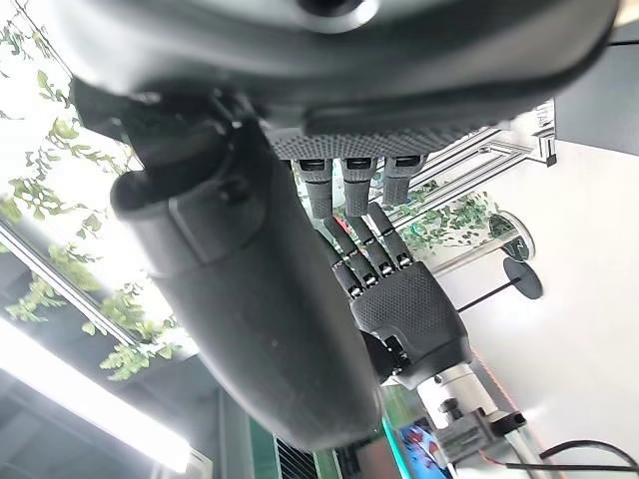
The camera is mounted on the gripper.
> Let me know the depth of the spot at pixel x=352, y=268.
298 mm
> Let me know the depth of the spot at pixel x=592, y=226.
1051 mm
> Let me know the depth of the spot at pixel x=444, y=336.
275 mm
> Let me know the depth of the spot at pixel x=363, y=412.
78 mm
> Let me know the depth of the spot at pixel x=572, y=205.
1089 mm
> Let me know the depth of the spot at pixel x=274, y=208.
57 mm
